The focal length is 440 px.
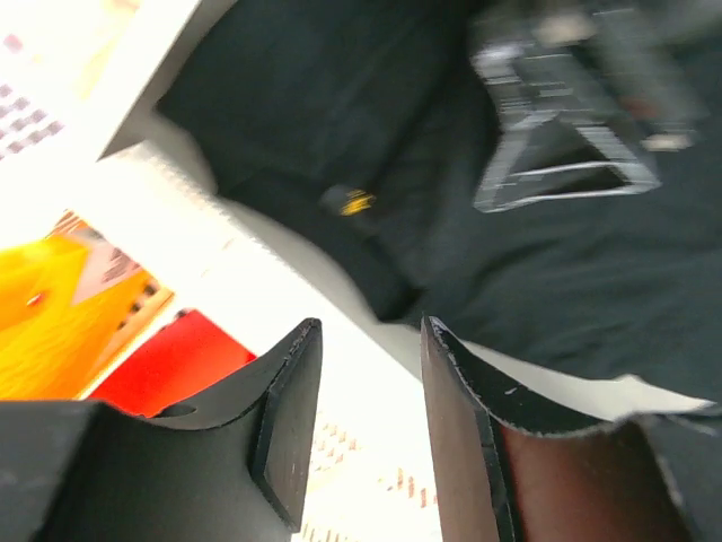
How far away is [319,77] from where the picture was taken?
0.849ft

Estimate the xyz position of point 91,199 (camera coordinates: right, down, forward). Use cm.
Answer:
(-13.8, -3.6, 21.9)

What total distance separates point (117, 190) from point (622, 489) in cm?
26.5

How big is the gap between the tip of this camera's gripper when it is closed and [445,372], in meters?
0.054

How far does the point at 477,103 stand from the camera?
256 millimetres

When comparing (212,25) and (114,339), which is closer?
(212,25)

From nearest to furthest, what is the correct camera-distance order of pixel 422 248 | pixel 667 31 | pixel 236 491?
1. pixel 236 491
2. pixel 667 31
3. pixel 422 248

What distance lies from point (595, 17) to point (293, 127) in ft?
0.602

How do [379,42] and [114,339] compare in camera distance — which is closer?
[379,42]

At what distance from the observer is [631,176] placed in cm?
17.9

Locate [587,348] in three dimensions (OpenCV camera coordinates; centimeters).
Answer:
(16.9, 5.9, 33.5)

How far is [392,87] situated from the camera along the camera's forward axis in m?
0.258

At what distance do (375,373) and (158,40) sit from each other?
25.7 cm

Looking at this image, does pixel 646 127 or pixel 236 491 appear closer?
pixel 236 491

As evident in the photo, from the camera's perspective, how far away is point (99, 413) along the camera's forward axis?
3.7cm

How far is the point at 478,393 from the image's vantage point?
0.084 metres

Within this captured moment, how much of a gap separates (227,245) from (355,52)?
142 mm

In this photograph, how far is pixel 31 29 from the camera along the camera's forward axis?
246mm

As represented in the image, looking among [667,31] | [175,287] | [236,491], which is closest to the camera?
[236,491]

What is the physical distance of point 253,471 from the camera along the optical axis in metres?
0.069

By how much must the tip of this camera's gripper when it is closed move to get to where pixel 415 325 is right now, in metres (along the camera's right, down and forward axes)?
(0.036, 0.022, 0.184)

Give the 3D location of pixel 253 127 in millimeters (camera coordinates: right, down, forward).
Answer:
(-71, -90, 273)

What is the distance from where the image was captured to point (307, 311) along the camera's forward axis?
12.42 inches

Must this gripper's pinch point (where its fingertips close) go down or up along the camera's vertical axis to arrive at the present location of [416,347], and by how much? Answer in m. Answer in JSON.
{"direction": "down", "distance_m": 0.041}

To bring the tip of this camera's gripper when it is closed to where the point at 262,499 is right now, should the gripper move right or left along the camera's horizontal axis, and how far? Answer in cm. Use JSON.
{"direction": "left", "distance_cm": 1.9}

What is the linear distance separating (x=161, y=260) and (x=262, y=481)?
187 millimetres

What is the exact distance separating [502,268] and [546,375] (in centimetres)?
11.3
